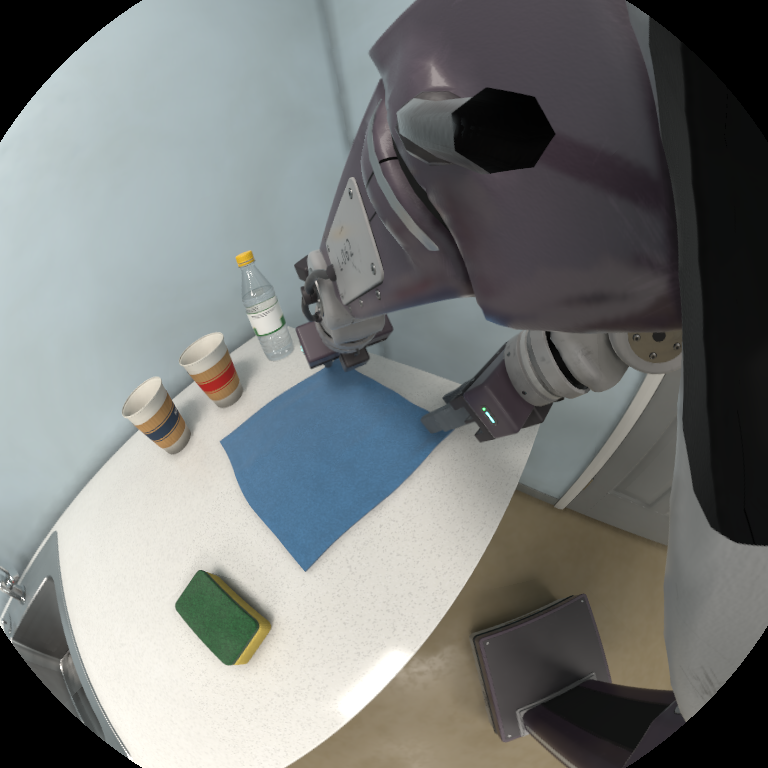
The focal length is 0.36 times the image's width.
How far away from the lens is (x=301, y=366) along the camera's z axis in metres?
0.485

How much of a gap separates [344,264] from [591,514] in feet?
4.572

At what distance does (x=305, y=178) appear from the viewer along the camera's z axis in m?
0.547

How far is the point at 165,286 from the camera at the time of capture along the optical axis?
398mm

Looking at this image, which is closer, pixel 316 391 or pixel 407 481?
pixel 407 481

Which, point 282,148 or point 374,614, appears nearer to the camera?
point 374,614

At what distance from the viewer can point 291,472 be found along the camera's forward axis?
0.317 meters

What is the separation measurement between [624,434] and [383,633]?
0.859 meters

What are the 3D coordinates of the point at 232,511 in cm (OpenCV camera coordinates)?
(-19.0, 16.0, 28.1)

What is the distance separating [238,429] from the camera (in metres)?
0.382

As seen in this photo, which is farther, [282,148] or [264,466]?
[282,148]

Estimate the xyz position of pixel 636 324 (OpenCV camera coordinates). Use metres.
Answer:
(0.027, -0.006, 0.020)

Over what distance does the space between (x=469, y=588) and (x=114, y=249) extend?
1.447 m

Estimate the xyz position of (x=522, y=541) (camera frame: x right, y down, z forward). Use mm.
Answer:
(590, 671, 928)

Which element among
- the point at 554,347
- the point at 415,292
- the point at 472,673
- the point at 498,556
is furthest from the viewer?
the point at 498,556

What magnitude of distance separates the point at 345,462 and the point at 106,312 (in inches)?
20.59

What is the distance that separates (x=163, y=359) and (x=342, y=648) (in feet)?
1.924

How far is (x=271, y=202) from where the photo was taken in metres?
0.511

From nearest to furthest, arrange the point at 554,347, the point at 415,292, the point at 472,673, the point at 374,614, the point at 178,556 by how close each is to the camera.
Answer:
1. the point at 415,292
2. the point at 554,347
3. the point at 374,614
4. the point at 178,556
5. the point at 472,673

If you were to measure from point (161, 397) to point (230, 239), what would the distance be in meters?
0.371

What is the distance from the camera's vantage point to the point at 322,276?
0.474 ft

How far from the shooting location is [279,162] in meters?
0.471

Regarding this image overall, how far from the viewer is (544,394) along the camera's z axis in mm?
179
